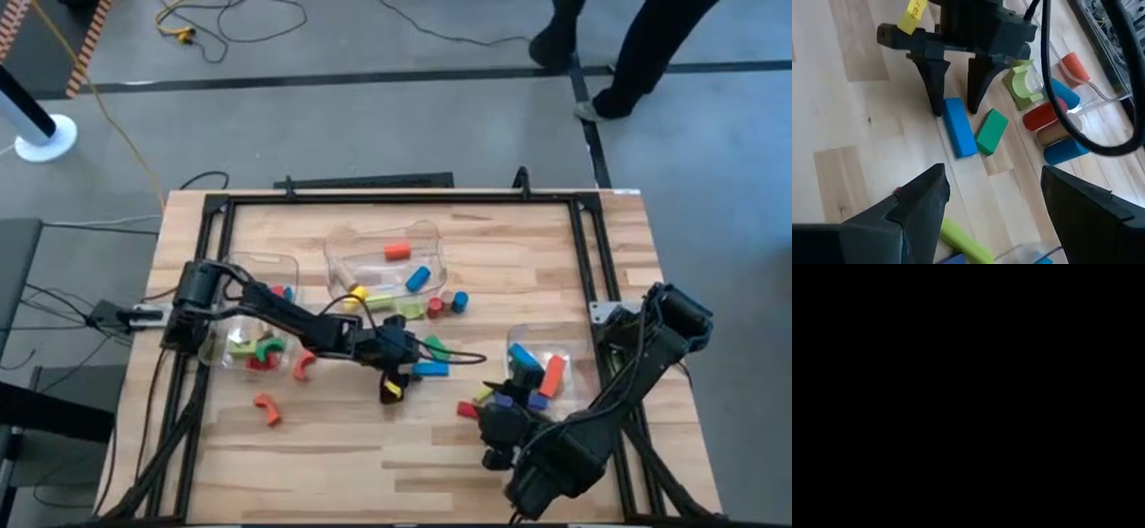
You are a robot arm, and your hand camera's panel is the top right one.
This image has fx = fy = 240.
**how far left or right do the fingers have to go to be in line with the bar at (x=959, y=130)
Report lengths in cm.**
Approximately 2.8cm to the left.

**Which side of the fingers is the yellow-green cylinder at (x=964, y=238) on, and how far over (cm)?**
For the yellow-green cylinder at (x=964, y=238): 2.1cm to the left.

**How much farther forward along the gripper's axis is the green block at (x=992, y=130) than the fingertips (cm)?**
Something like 19.7cm.

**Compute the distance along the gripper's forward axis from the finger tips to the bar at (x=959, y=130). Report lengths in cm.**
Around 17.5cm forward.

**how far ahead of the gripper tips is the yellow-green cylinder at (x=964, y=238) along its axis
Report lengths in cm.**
Looks like 8.6cm.

